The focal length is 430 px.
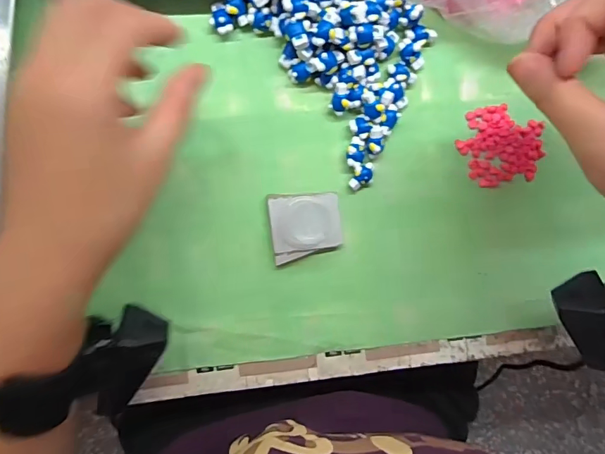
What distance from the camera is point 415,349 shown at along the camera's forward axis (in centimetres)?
32.9

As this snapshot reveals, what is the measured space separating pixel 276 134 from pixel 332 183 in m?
0.054

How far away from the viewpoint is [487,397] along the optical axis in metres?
1.111

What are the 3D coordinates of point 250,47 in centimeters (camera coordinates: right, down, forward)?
(-3.8, -12.9, 31.1)

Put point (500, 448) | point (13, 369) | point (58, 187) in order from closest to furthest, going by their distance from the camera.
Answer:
point (58, 187) < point (13, 369) < point (500, 448)

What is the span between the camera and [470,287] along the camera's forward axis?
1.091ft

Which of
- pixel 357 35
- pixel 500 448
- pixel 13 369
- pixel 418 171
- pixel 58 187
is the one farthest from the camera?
pixel 500 448

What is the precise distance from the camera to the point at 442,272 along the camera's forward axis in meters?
0.329

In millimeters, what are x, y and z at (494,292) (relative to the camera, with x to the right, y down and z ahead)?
(149, 51, 335)

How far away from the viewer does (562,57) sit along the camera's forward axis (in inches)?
8.13

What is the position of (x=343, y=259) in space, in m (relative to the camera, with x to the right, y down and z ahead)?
(0.030, 0.024, 0.318)

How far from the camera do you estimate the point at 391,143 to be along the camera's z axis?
32.0 centimetres

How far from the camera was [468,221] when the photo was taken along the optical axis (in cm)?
32.9

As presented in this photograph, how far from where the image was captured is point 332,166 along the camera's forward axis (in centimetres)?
31.5

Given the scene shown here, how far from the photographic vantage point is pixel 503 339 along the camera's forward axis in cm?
33.7

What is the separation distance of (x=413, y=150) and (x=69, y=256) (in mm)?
239

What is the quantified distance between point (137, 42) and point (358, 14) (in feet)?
0.472

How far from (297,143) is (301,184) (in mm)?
30

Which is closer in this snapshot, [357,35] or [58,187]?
[58,187]

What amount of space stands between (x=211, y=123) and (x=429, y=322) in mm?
217

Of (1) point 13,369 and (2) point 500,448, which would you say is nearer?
(1) point 13,369

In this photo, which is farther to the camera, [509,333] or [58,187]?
[509,333]

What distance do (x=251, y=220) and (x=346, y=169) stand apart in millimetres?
78
